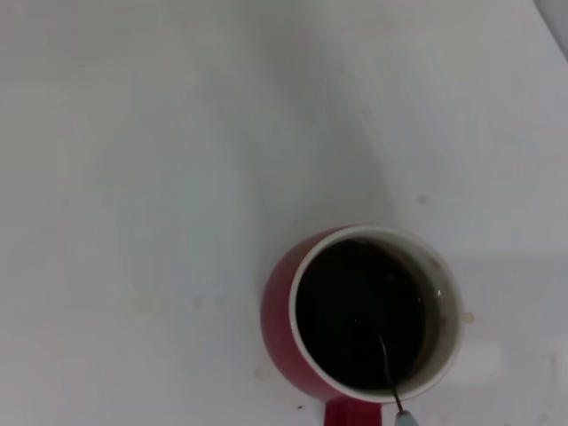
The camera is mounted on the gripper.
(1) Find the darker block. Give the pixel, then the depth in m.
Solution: This image doesn't seem to have a darker block in it.
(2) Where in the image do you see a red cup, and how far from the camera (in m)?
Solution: column 282, row 311, 0.24m
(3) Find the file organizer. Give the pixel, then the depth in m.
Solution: I'd need a view that shows the file organizer, and this one doesn't.
